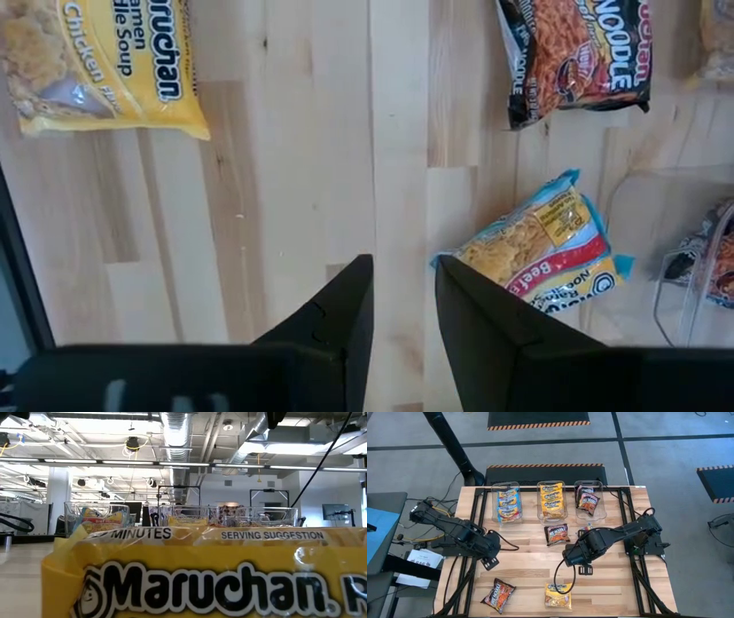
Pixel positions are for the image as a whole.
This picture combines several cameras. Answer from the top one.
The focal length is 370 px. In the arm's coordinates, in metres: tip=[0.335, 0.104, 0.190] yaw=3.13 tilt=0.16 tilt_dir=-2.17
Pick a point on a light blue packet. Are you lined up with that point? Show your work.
Light blue packet: at (537, 254)
Spot straight below the gripper: (363, 176)
Offset right in the image ≈ 0.130 m
Offset up in the image ≈ -0.055 m
Image right, in the arm's axes = (cos(yaw), sin(yaw)) = (cos(3.13), sin(3.13)) = (-1.000, 0.012)
Image up, in the arm's axes = (-sin(yaw), cos(yaw)) = (-0.012, -1.000)
Move = offset right × image right + offset up × image up = 0.130 × (-1.000, 0.012) + (-0.055) × (-0.012, -1.000) = (-0.129, 0.057) m
Target = tip + move = (0.335, 0.104) + (-0.129, 0.057) = (0.206, 0.161) m
Length of the move = √((-0.129)² + 0.057²) = 0.141 m
Lined up (within 0.02 m)? 0.141 ≥ 0.02, so no
